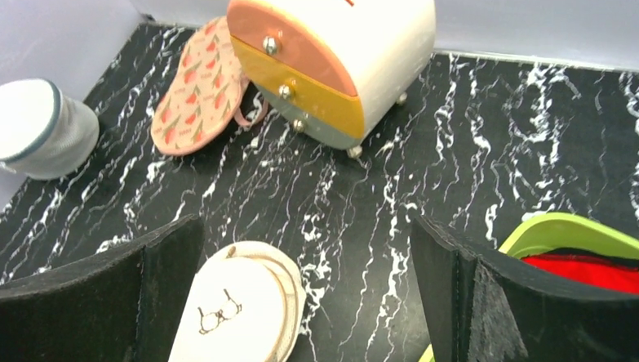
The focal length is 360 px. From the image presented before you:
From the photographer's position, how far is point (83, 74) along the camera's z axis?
762 mm

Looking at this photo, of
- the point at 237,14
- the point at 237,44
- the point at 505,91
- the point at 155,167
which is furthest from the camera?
the point at 155,167

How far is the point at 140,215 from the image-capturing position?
588mm

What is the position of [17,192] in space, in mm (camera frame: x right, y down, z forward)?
(-564, 21, 663)

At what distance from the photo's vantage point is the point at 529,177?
1.620 ft

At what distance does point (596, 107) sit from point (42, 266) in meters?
0.907

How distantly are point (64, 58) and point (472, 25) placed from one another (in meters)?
0.798

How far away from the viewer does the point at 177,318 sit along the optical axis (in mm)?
122

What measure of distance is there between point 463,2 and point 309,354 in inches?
22.59

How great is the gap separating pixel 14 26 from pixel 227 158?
46.1 centimetres

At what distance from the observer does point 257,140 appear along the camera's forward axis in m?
0.614

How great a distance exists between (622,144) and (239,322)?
1.875ft

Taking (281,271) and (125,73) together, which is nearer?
(281,271)

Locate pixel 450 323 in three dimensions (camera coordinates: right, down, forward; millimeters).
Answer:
(39, 42, 104)

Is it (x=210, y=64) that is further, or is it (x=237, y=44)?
(x=210, y=64)

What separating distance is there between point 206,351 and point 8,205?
0.532 m

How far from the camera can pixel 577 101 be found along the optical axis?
0.534 meters

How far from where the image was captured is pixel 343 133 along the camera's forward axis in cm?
47.7

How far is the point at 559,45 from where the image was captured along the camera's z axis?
0.563m

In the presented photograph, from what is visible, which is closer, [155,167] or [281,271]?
[281,271]

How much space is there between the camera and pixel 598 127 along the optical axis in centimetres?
50.8

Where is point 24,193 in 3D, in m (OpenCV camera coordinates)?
(-0.549, 0.023, 0.660)

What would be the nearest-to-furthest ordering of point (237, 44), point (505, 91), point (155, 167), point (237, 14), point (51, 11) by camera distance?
1. point (237, 14)
2. point (237, 44)
3. point (505, 91)
4. point (155, 167)
5. point (51, 11)
